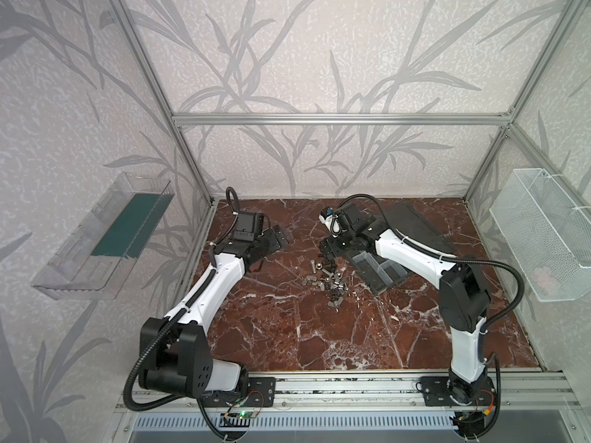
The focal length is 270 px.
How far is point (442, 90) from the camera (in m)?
0.916
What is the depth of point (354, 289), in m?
0.952
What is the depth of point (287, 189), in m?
1.253
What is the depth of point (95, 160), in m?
0.673
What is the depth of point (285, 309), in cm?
91.0
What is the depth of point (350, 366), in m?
0.803
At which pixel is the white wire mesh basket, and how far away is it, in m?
(570, 264), 0.615 m
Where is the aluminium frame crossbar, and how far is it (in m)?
(193, 117), 0.962 m
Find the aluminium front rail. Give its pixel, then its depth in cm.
(290, 392), 76.6 cm
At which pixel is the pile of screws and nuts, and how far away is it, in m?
(327, 278), 0.969 m
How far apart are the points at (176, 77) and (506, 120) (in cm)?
112.8
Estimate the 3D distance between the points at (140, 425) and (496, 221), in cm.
118.9
